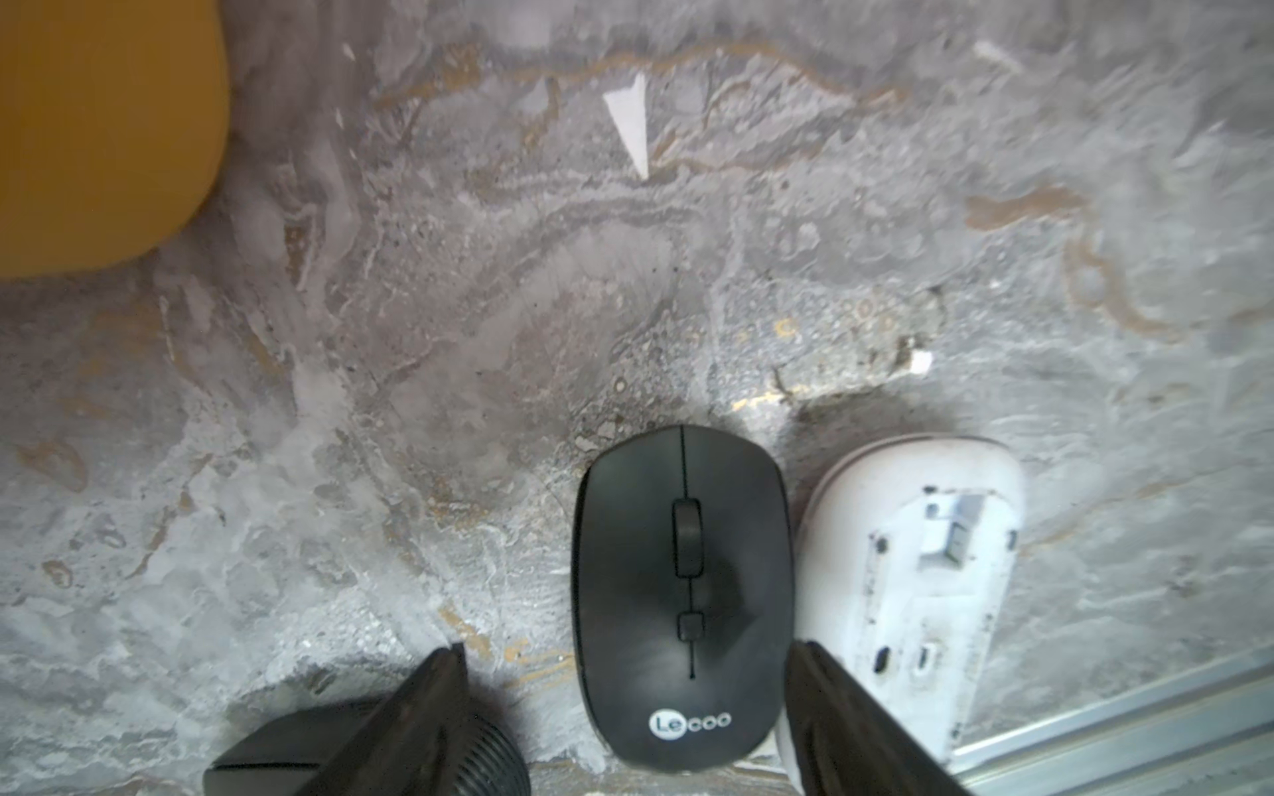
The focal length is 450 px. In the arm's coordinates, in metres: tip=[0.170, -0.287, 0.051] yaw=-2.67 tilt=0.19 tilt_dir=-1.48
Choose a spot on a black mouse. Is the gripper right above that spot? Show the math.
Black mouse: at (683, 537)
Spot straight below the gripper: (622, 620)
Gap right in the image ≈ 0.014 m
Gap up in the image ≈ 0.021 m
Image right, in the arm's axes = (cos(yaw), sin(yaw)) = (cos(-2.67), sin(-2.67)) = (-0.891, -0.454)
Image up, in the arm's axes = (-sin(yaw), cos(yaw)) = (0.454, -0.891)
Move = gap right × image right + gap up × image up = 0.014 × (-0.891, -0.454) + 0.021 × (0.454, -0.891) = (-0.003, -0.025) m
Goal = tip + move = (0.170, -0.287) + (-0.003, -0.025) = (0.167, -0.312) m
Distance to move = √((-0.003)² + (-0.025)²) = 0.025 m
Lined up (within 0.02 m)? 0.025 ≥ 0.02, so no
